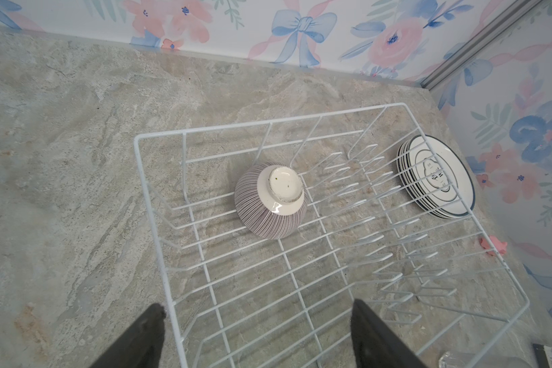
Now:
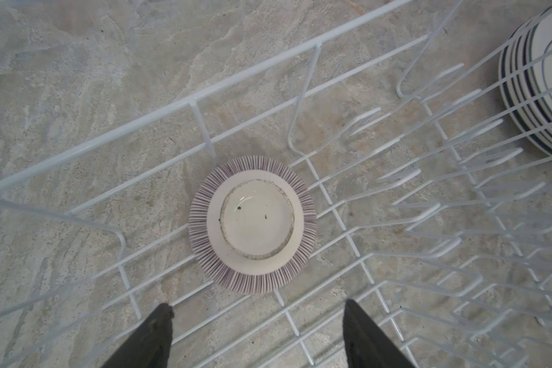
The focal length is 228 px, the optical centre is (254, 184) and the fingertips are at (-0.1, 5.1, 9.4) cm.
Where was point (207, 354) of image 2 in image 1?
[229, 273]
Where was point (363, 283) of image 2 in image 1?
[327, 248]
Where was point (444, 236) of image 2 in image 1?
[369, 234]
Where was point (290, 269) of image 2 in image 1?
[296, 215]
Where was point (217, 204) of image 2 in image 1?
[266, 173]
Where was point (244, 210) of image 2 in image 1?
[278, 180]
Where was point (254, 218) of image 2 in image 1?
[283, 184]
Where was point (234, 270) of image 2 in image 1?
[269, 210]
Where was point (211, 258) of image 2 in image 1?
[256, 203]
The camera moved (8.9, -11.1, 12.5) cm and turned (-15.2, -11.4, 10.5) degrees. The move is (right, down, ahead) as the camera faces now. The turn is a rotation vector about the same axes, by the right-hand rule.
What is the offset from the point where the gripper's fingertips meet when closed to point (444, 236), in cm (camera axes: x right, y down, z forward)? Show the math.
Same point in image 1: (369, 234)
Lens distortion: small
Without the rotation = (369, 234) rotated by (15.2, 11.4, -10.5) degrees = (434, 147)
Disparity in y = 147 - 236 = -89 px
Pixels from centre = 147 - 184 = -37 px
Depth = (focal length * move down - pixels from centre * move ahead) / disparity = (228 * (-11.1) - (-37) * 12.5) / (-89) = (-2530.8 - (-462.5)) / (-89) = -2068.3 / (-89) = 23.2 cm
Right of the camera: about 19.5 cm
Down from the camera: about 5.0 cm
Offset = (right, down, depth) - fingertips = (19.5, 5.0, 23.2) - (-0.1, 5.1, 9.4) = (19.6, -0.1, 13.8) cm
If I closed now, would that point be between the fingertips? no
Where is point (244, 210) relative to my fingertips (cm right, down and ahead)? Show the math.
Same point in image 1: (278, 180)
Lens distortion: small
Without the rotation = (278, 180) rotated by (15.2, 11.4, -10.5) degrees = (321, 107)
Disparity in y = 107 - 210 = -103 px
Pixels from centre = 107 - 184 = -77 px
Depth = (focal length * move down - pixels from centre * move ahead) / disparity = (228 * (-11.1) - (-77) * 12.5) / (-103) = (-2530.8 - (-962.5)) / (-103) = -1568.3 / (-103) = 15.2 cm
Right of the camera = (x - centre x) * depth / focal length = (244 - 254) * 15.2 / 228 = -0.7 cm
Down from the camera = (y - centre y) * depth / focal length = (210 - 184) * 15.2 / 228 = 1.7 cm
Offset = (right, down, depth) - fingertips = (-0.7, 1.7, 15.2) - (-0.1, 5.1, 9.4) = (-0.6, -3.4, 5.8) cm
If I closed now, would that point be between the fingertips? no
